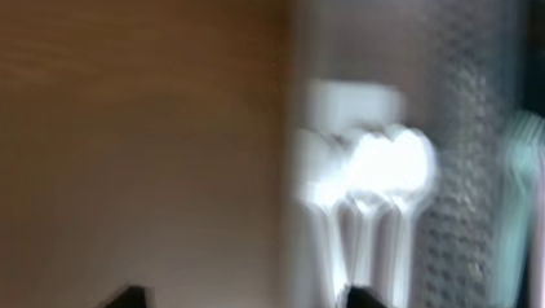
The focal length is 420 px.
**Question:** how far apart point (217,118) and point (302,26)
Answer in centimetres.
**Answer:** around 10.5 cm

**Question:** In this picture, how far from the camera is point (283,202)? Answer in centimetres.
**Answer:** around 34.6 cm

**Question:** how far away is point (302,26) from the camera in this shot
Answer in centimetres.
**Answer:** around 35.6 cm

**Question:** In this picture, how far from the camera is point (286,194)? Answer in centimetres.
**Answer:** around 34.6 cm

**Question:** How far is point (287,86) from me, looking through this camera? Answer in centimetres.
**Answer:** around 35.2 cm

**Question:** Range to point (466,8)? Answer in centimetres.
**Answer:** around 36.8 cm

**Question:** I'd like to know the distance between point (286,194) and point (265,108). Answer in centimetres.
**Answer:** around 7.3 cm

